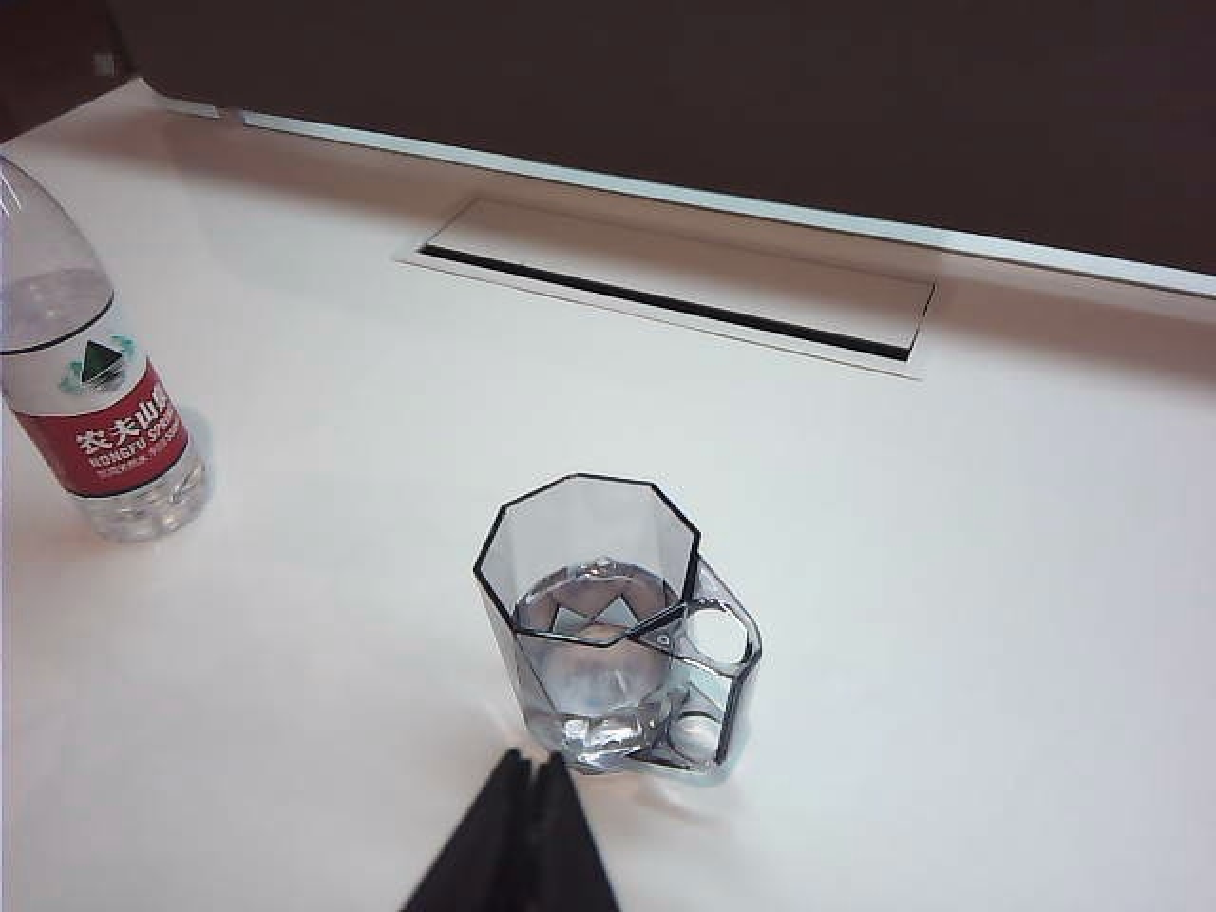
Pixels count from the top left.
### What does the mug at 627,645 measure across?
8.5 cm

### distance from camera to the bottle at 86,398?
39.8 cm

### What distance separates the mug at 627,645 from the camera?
28.7 cm

